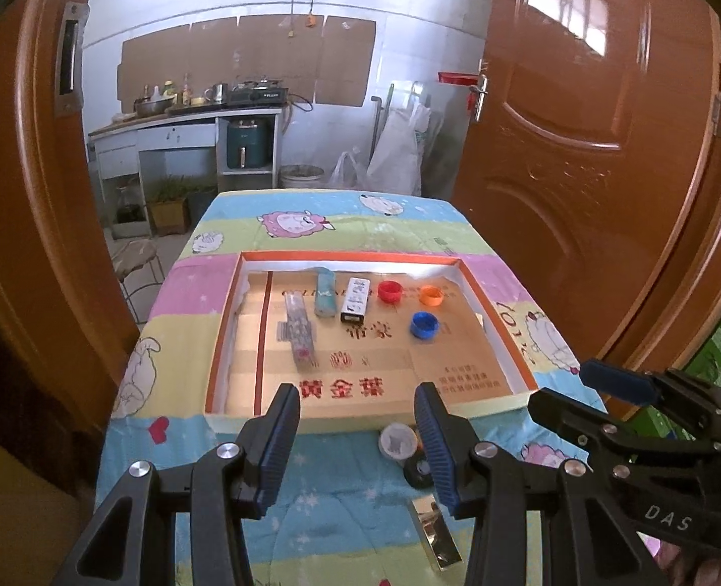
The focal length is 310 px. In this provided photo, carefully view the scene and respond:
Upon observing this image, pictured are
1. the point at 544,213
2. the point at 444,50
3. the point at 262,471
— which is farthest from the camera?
the point at 444,50

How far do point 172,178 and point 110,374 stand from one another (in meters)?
1.929

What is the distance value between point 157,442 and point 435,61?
239.2 cm

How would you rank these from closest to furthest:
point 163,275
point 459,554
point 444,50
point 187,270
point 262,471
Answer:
point 262,471 < point 459,554 < point 187,270 < point 163,275 < point 444,50

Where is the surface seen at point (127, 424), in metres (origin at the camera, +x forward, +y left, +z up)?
(0.197, 0.205, -0.112)

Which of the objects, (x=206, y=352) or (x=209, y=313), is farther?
(x=209, y=313)

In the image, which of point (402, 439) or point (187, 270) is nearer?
point (402, 439)

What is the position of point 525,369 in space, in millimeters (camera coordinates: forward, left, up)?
(277, -169, -76)

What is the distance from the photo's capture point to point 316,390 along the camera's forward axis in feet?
0.871

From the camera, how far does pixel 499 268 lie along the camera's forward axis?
495 mm

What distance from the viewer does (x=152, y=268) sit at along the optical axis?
134.4 centimetres

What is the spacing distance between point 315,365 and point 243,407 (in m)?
0.080

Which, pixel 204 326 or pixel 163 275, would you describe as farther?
pixel 163 275

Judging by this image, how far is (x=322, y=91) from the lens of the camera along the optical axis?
1725mm

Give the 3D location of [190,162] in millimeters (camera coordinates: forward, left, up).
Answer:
(1634, 1073, 842)

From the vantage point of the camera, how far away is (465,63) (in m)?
1.691

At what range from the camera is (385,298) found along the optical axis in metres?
0.369

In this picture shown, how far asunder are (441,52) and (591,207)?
186.0 centimetres

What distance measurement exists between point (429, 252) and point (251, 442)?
455mm

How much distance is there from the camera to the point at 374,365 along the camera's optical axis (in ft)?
0.965

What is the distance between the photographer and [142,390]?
227 millimetres

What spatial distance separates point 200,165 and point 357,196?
154.0 cm

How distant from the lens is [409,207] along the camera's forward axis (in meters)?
0.648
